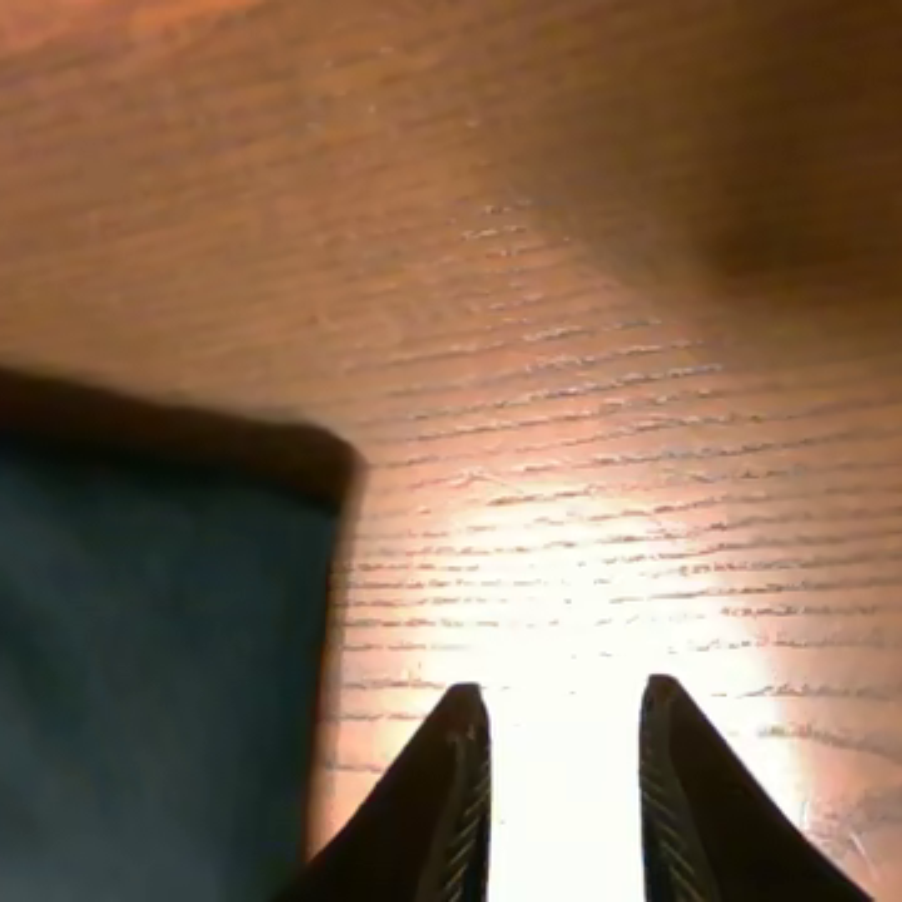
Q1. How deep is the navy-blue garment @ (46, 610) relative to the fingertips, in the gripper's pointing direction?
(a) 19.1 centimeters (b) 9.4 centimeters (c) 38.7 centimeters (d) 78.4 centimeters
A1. b

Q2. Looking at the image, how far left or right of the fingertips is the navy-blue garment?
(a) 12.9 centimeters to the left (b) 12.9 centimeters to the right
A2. a

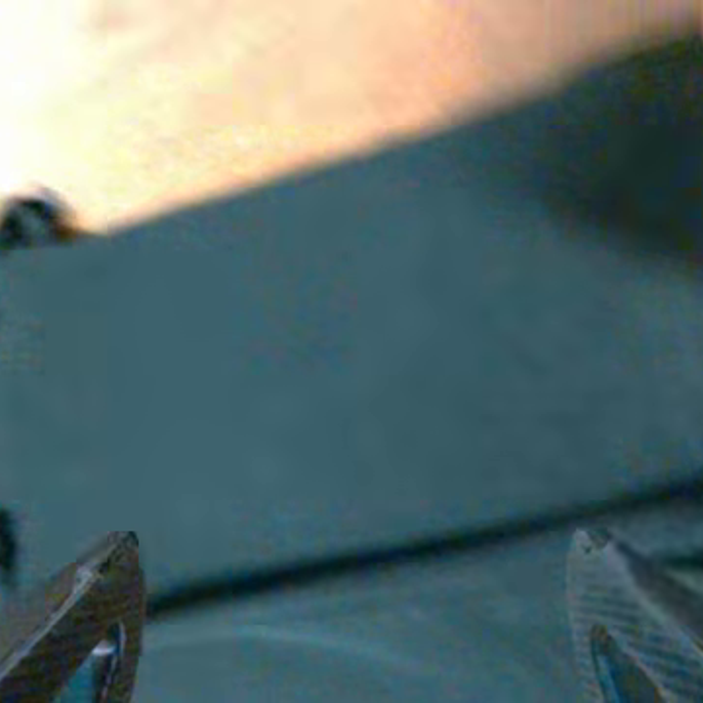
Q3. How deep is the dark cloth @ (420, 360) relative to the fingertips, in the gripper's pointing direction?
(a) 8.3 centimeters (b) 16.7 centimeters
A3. b

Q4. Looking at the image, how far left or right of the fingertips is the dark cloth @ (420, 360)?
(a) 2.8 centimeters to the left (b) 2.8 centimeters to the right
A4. b

